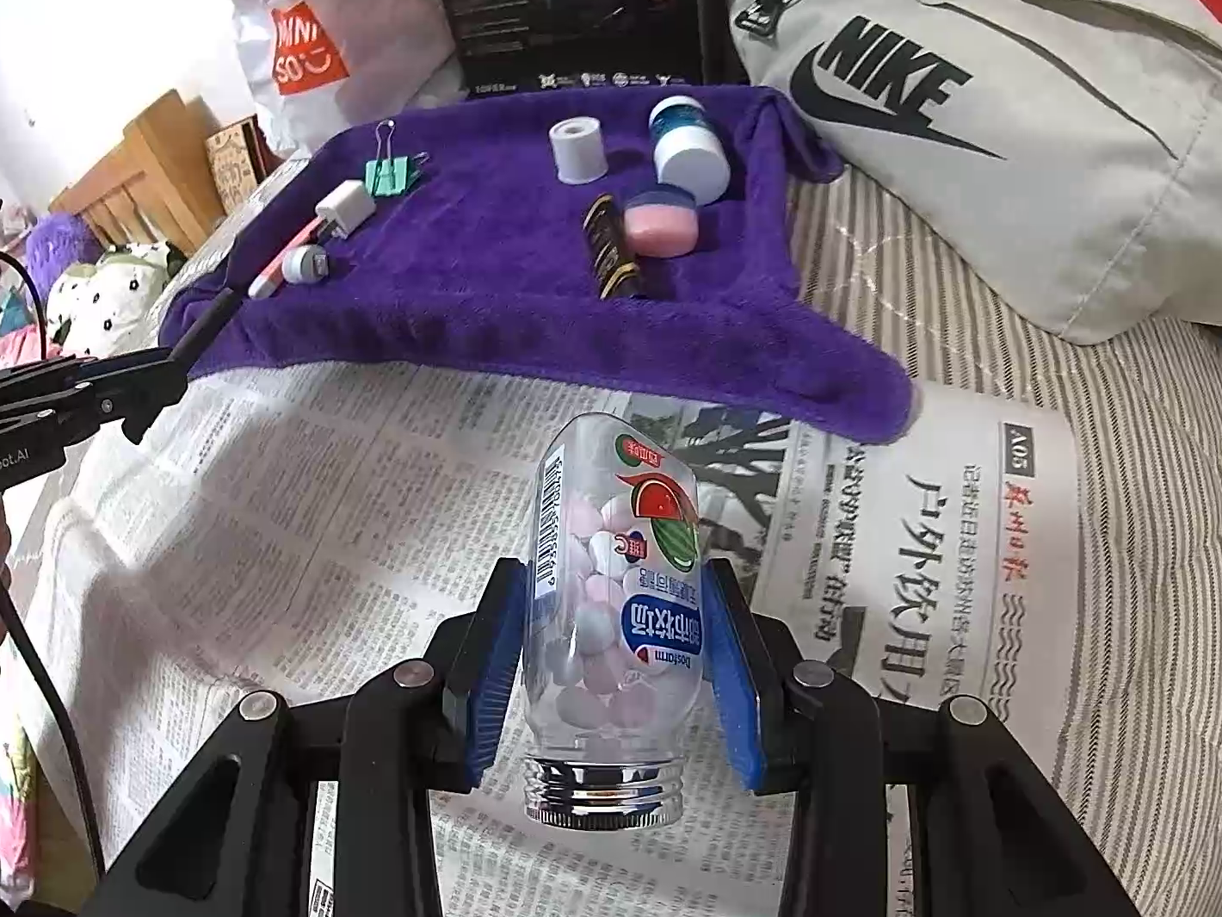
What width must the gripper clear to close on the candy bottle at (614, 624) (centimetres)? Format: JSON

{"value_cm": 3.5}

Which of the two, the newspaper at (293, 530) or the candy bottle at (614, 624), is further from the camera? Format: JSON

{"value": "newspaper"}

Say the depth of the purple towel at (471, 270). Measure in centimetres. Format: JSON

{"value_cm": 25.0}

